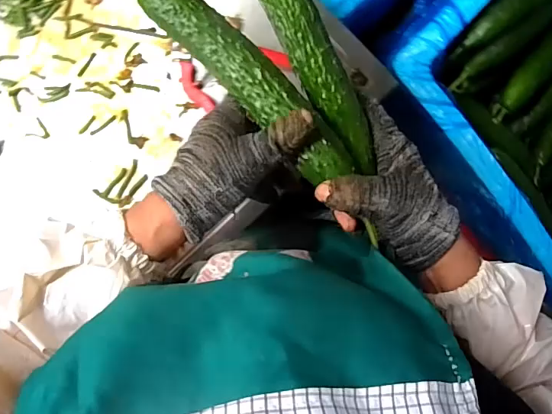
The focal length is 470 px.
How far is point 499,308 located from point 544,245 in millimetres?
237

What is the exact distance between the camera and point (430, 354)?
22.4cm

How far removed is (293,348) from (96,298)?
0.146 m

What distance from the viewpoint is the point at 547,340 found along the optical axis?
0.320 m

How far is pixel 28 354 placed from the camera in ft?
0.902

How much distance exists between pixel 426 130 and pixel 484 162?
3.05 inches

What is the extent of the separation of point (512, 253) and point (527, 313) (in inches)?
9.81

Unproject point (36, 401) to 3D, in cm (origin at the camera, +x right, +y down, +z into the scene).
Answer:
(-11.6, 10.2, 19.9)

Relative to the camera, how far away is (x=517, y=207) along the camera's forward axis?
48.8 cm

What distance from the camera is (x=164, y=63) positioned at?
0.442 m

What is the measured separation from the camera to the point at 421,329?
0.239 m

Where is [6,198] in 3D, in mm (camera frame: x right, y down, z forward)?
(-302, -3, 466)

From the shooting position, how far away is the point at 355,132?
33.4 centimetres

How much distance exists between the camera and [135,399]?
19.8 cm

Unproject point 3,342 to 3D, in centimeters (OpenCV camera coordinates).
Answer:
(-17.6, 9.5, 26.4)

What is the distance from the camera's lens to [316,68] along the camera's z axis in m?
0.321
